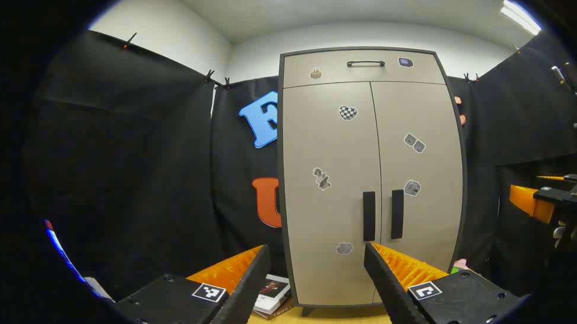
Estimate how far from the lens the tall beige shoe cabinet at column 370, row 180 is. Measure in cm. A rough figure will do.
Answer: roughly 41 cm
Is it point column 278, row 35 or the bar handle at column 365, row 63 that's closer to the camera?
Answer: the bar handle at column 365, row 63
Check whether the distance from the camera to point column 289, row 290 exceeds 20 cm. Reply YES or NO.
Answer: YES
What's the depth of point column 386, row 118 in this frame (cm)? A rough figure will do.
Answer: roughly 41 cm
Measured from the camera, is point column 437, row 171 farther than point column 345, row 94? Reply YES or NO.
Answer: NO
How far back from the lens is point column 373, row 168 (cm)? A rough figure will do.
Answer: roughly 41 cm
